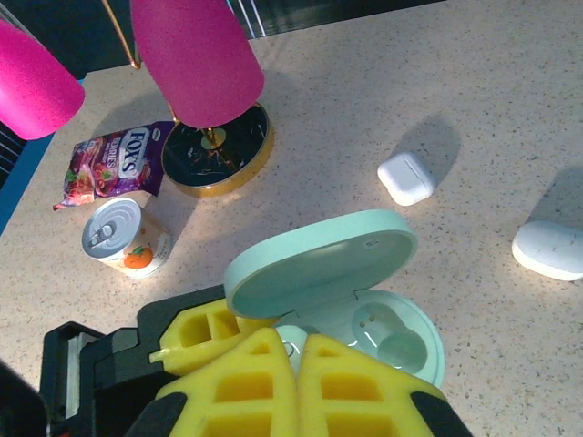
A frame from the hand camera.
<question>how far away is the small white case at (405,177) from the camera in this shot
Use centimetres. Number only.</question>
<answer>35.9</answer>
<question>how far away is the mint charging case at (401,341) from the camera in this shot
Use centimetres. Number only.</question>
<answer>11.1</answer>
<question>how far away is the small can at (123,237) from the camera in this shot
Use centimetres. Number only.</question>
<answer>37.7</answer>
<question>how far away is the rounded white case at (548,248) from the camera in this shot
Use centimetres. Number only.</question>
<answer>28.6</answer>
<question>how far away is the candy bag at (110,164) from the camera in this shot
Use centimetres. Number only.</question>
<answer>48.0</answer>
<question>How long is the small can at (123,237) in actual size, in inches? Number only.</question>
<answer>3.8</answer>
